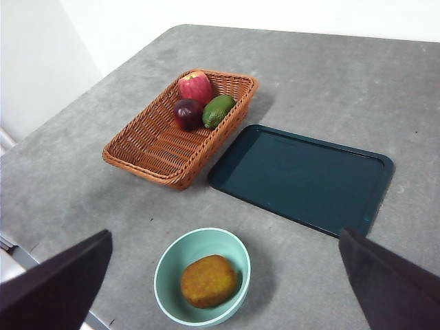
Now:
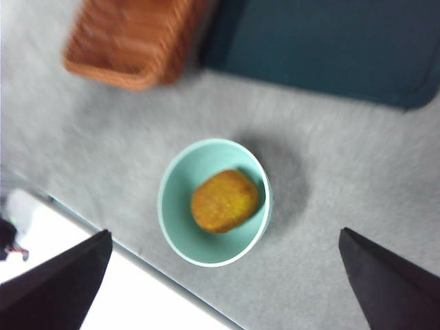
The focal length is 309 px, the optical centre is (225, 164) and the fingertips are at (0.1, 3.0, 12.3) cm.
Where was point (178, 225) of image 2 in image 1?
[166, 294]
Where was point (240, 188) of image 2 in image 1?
[226, 269]
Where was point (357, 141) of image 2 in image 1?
[313, 256]
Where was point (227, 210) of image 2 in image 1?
[212, 284]
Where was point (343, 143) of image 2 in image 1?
[303, 256]
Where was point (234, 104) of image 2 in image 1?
[228, 214]
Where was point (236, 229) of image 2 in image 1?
[211, 309]
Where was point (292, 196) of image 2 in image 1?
[261, 289]
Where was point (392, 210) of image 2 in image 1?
[334, 310]
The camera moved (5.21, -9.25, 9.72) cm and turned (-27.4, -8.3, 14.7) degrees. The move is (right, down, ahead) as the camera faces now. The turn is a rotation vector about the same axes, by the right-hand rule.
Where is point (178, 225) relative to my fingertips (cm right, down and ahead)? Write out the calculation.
Match in image 1: (166, 294)
Lens distortion: small
Without the rotation = (166, 294) rotated by (27.4, 8.3, -14.7) degrees = (228, 144)
Disparity in y = 144 - 225 = -81 px
Pixels from centre = 144 - 164 = -20 px
Depth = (focal length * move down - pixels from centre * move ahead) / disparity = (309 * (-9.25) - (-20) * 9.72) / (-81) = (-2858.25 - (-194.4)) / (-81) = -2663.85 / (-81) = 32.9 cm
Right of the camera = (x - centre x) * depth / focal length = (178 - 225) * 32.9 / 309 = -5.0 cm
Down from the camera = (y - centre y) * depth / focal length = (225 - 164) * 32.9 / 309 = 6.5 cm
From the fingertips = (right, down, depth) - fingertips = (-5.0, 6.5, 32.9) - (0.1, 3.0, 12.3) = (-5.1, 3.5, 20.6) cm
Between the fingers? no
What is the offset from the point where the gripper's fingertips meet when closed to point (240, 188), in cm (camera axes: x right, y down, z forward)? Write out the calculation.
Match in image 1: (226, 269)
Lens distortion: small
Without the rotation = (226, 269) rotated by (27.4, 8.3, -14.7) degrees = (278, 109)
Disparity in y = 109 - 188 = -79 px
Pixels from centre = 109 - 164 = -55 px
Depth = (focal length * move down - pixels from centre * move ahead) / disparity = (309 * (-9.25) - (-55) * 9.72) / (-79) = (-2858.25 - (-534.6)) / (-79) = -2323.65 / (-79) = 29.4 cm
Right of the camera = (x - centre x) * depth / focal length = (240 - 225) * 29.4 / 309 = 1.4 cm
Down from the camera = (y - centre y) * depth / focal length = (188 - 164) * 29.4 / 309 = 2.3 cm
From the fingertips = (right, down, depth) - fingertips = (1.4, 2.3, 29.4) - (0.1, 3.0, 12.3) = (1.3, -0.7, 17.1) cm
Between the fingers? no
